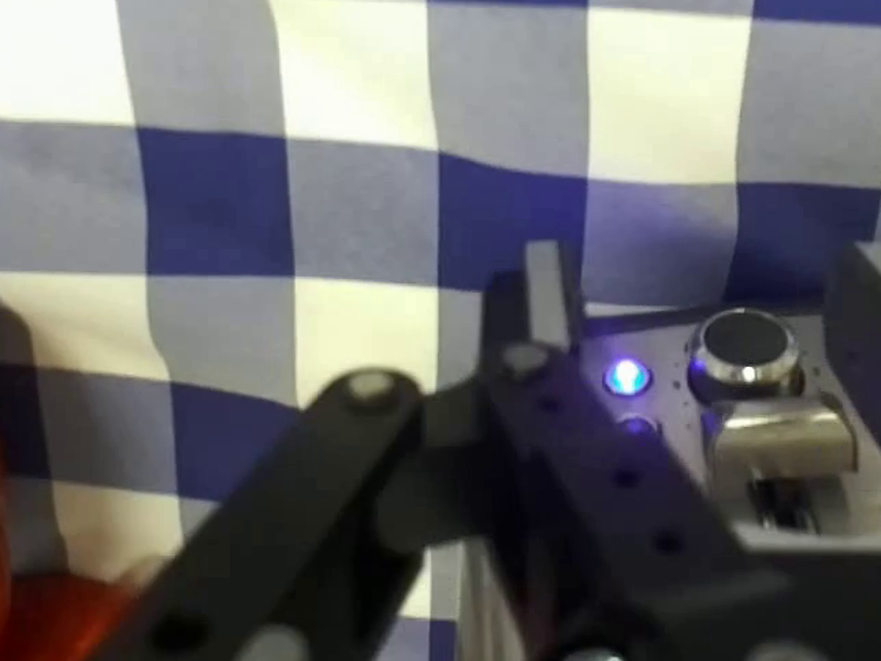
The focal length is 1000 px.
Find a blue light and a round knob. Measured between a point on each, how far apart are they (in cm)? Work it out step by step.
Blue light: pixel (627, 377), depth ≈ 24.1 cm
Round knob: pixel (742, 342), depth ≈ 23.0 cm
Offset in the image plane ≈ 2.7 cm
Depth offset = 24.1 - 23.0 = 1.1 cm
Straight-line distance = √(offset in the image plane² + depth offset²) = √(2.7² + 1.1²) = 2.9 cm
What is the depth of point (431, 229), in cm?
27.5
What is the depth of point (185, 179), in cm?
27.1
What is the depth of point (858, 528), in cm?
19.9
